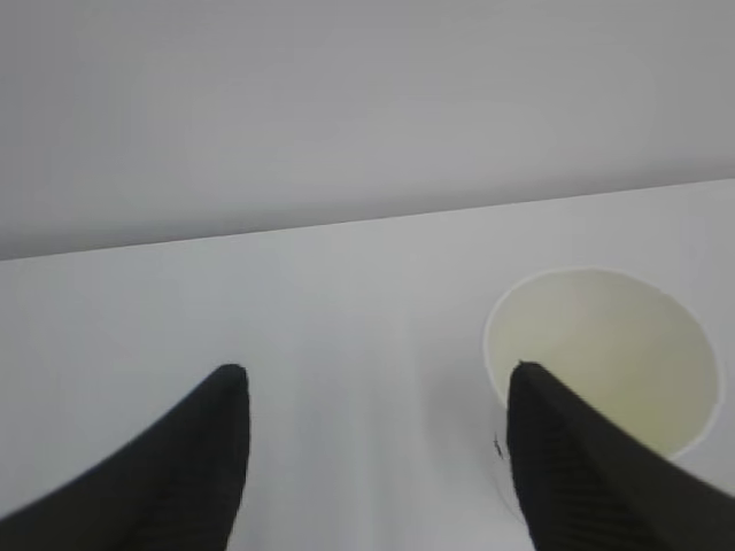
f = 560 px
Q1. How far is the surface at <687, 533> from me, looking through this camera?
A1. Along the camera's viewing axis, the surface at <687, 533> is 6.5 cm out.

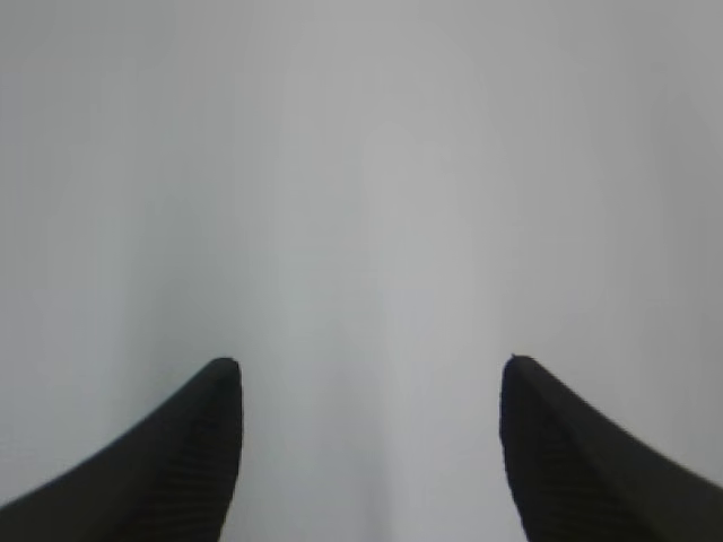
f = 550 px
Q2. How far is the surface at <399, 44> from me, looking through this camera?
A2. Along the camera's viewing axis, the surface at <399, 44> is 41.2 cm out.

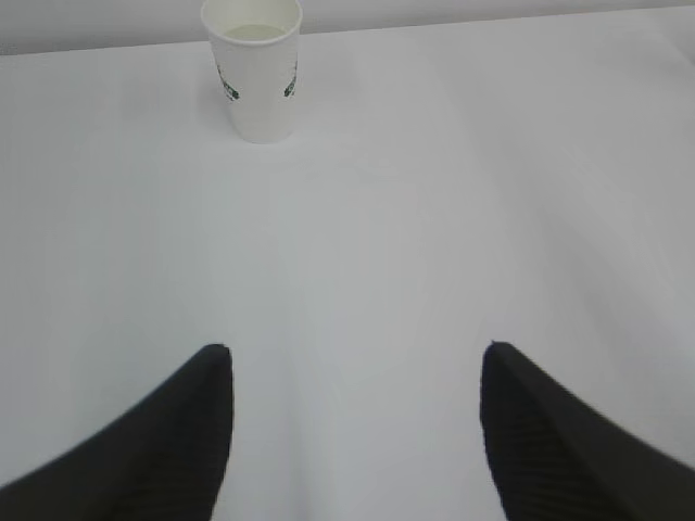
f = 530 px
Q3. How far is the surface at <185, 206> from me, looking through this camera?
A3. Along the camera's viewing axis, the surface at <185, 206> is 46.4 cm out.

